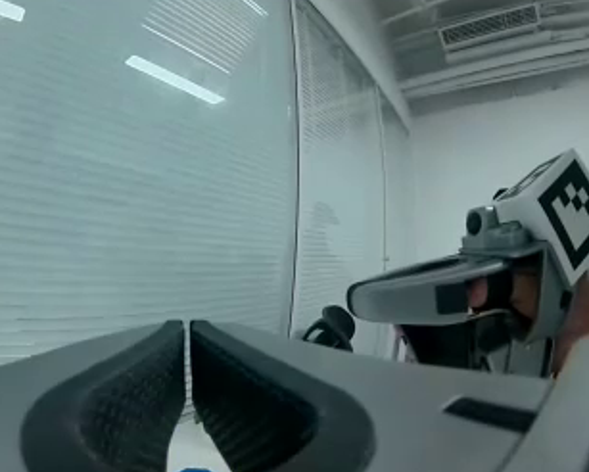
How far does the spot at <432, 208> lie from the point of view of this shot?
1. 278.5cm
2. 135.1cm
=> 1.
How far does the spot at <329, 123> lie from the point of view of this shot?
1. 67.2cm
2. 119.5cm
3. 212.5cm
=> 2.
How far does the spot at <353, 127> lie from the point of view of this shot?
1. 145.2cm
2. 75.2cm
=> 1.
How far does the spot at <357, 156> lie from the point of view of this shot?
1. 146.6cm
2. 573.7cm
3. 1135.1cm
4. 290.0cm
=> 1.
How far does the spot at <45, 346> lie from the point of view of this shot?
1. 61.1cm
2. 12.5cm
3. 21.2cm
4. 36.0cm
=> 4.
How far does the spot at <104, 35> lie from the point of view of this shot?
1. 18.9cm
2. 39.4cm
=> 2.
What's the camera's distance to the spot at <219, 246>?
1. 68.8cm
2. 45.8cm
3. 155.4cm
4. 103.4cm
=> 1.
